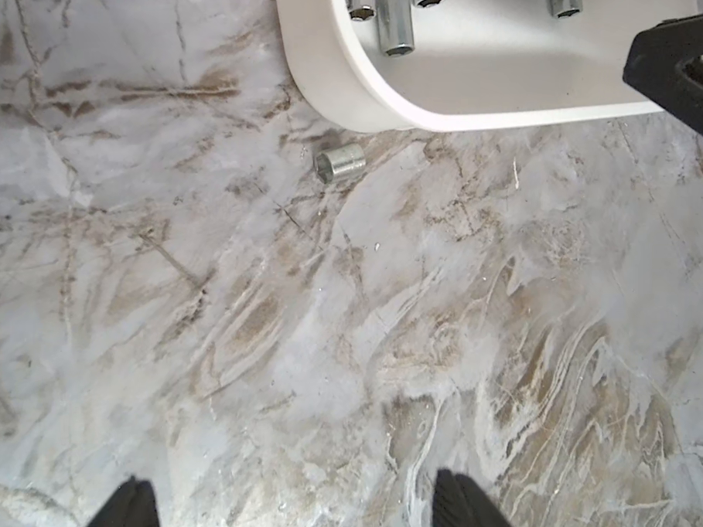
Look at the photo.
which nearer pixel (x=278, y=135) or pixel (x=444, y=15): pixel (x=278, y=135)
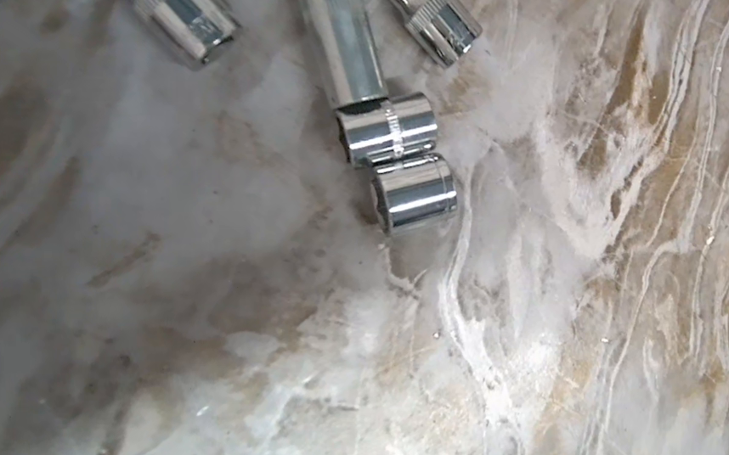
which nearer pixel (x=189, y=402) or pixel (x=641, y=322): pixel (x=189, y=402)
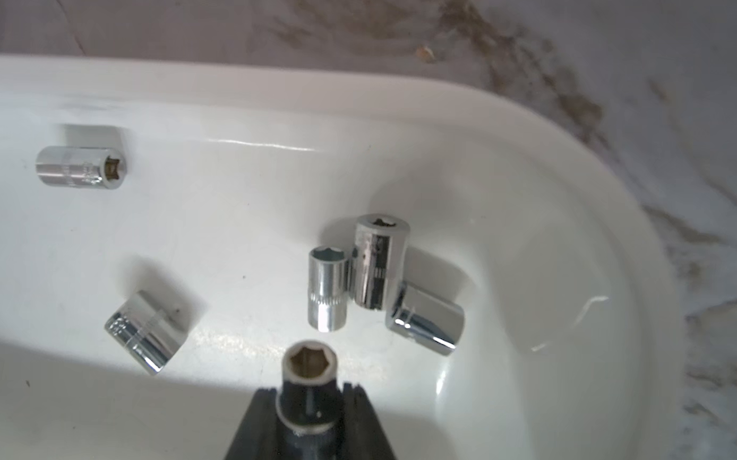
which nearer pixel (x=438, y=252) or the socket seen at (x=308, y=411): the socket seen at (x=308, y=411)
